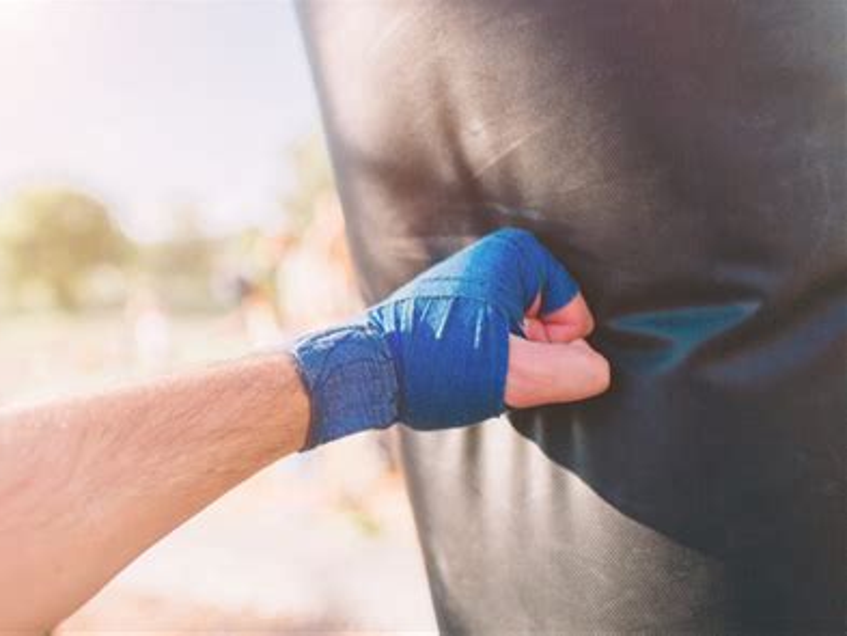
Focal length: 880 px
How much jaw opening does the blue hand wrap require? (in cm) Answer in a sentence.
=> I'd say 8.6 cm.
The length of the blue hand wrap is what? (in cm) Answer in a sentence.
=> I'd guess 16.5 cm.
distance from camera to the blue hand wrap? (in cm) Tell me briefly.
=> Close to 49.5 cm.
